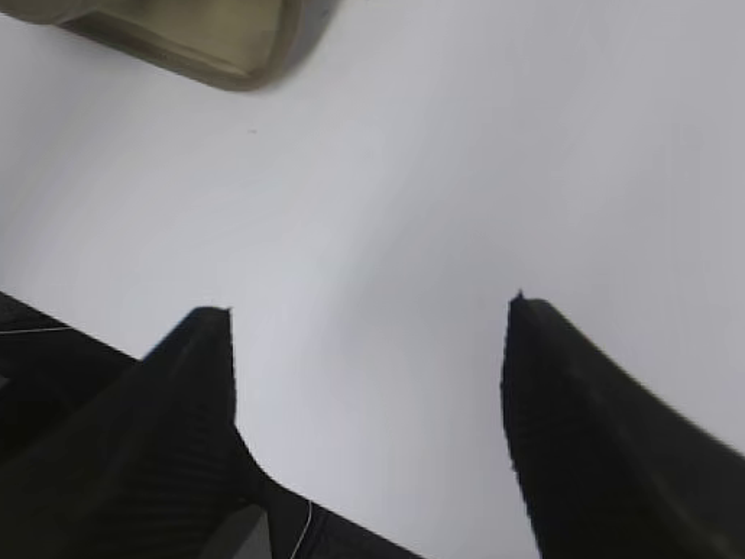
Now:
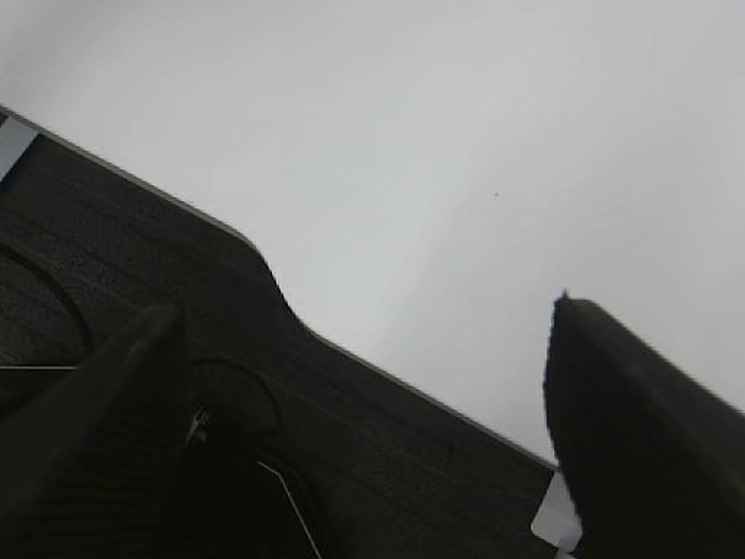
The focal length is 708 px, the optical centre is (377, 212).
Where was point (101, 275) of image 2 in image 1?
hidden
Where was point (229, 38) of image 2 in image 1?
[194, 194]
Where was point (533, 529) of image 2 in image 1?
hidden
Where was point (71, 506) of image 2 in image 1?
on the gripper
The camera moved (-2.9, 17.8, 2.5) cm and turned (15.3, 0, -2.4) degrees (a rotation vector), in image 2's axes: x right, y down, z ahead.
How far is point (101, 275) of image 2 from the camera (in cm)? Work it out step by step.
Match in image 1: hidden, so can't triangulate
Estimated depth ≈ 97.3 cm
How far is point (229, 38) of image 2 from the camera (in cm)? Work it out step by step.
Match in image 1: (194, 194)
Lens distortion: small
Corrected for the turn = (194, 194) rotated by (-15.3, 0, 2.4) degrees = (186, 378)
Shift in y = 378 - 38 = 340 px
Pixels from centre = 378 - 212 = 166 px
Depth = (focal length × move down - pixels from centre × move ahead) / shift = (708 × 17.8 - 166 × 2.5) / 340 = (12602.4 - 415) / 340 = 12187.4 / 340 = 35.8 cm
